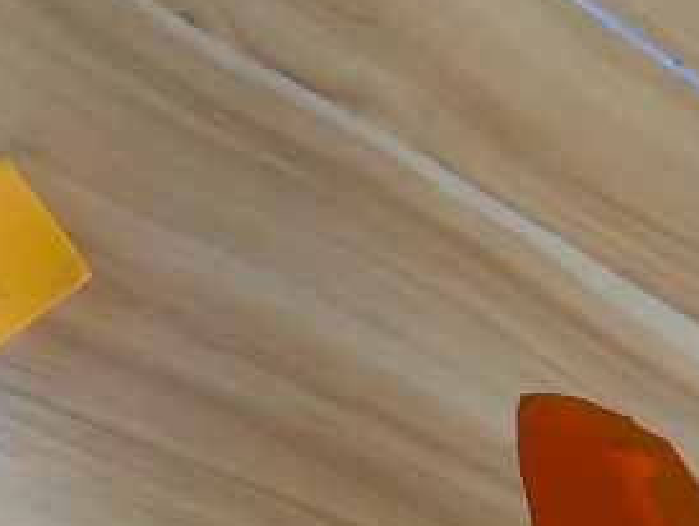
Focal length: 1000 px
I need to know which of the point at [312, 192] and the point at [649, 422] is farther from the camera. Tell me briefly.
The point at [649, 422] sits farther back.
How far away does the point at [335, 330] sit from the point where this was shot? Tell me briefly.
The camera is 324 mm from the point at [335, 330].
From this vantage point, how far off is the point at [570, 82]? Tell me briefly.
It's 338 mm away.
